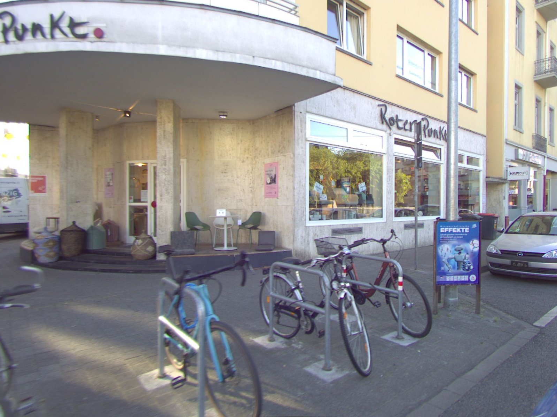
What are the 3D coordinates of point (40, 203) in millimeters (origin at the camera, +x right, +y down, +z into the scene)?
(-6890, -151, 10356)

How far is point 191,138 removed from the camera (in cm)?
909

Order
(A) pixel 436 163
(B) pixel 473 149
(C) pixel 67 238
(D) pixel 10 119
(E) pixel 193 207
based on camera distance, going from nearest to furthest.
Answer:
1. (C) pixel 67 238
2. (E) pixel 193 207
3. (D) pixel 10 119
4. (A) pixel 436 163
5. (B) pixel 473 149

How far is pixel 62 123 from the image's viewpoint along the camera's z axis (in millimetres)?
8326

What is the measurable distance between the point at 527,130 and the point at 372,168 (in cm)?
1334

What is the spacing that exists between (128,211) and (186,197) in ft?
13.2

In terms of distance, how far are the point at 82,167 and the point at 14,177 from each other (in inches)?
337

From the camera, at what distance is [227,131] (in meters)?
9.16

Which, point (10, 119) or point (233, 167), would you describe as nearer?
point (233, 167)

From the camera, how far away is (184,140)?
9.12 m

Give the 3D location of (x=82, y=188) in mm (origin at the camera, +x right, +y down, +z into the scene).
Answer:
(-4733, -469, 8574)

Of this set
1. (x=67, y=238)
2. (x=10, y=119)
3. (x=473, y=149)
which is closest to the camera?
(x=67, y=238)

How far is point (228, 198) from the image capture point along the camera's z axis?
30.2 feet

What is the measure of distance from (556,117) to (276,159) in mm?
23163

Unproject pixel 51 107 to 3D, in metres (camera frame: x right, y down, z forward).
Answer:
(-5.42, -2.32, 8.48)

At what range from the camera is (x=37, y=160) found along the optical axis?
1031 cm

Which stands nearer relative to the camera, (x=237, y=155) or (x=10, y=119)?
(x=237, y=155)

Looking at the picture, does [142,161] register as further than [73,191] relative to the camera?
Yes

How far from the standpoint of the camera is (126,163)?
967 centimetres

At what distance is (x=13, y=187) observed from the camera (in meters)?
14.6

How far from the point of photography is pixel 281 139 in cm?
818

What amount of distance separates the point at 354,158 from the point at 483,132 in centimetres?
715

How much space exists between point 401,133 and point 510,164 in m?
9.57
